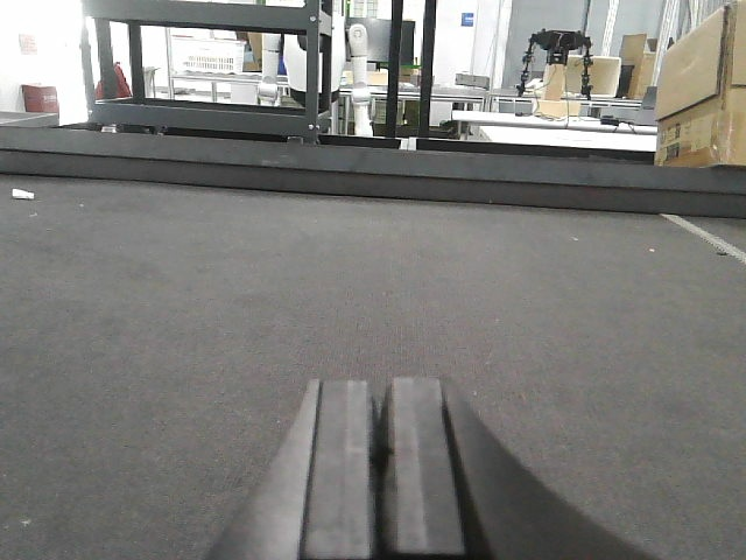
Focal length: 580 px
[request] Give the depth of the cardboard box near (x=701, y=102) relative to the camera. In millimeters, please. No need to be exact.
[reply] Looks like 949 mm.
